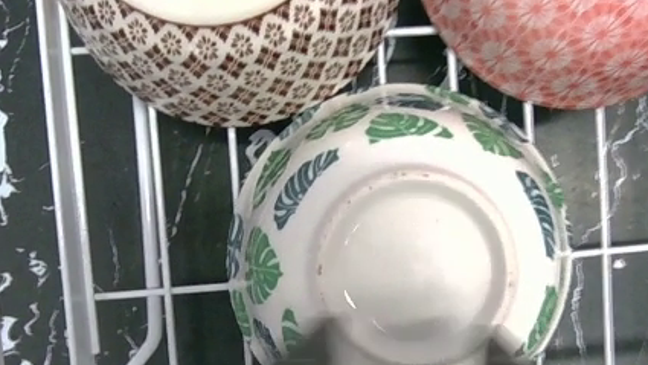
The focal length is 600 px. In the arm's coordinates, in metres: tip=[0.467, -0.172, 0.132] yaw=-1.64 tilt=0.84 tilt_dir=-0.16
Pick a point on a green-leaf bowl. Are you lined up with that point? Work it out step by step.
Green-leaf bowl: at (409, 246)
Where the gripper would land if lowered straight down: (405, 333)
Offset right in the image ~ -0.002 m
Offset up in the image ~ 0.022 m
Image right, in the arm's axes = (cos(yaw), sin(yaw)) = (cos(-1.64), sin(-1.64)) = (-0.069, -0.998)
Image up, in the arm's axes = (-sin(yaw), cos(yaw)) = (0.998, -0.069)
Move = offset right * image right + offset up * image up = -0.002 * (-0.069, -0.998) + 0.022 * (0.998, -0.069) = (0.022, 0.000) m
Target = tip + move = (0.467, -0.172) + (0.022, 0.000) = (0.489, -0.172) m
Length of the move = sqrt(0.022**2 + 0.000**2) = 0.022 m
Lined up (within 0.02 m)? 0.022 >= 0.02, so no
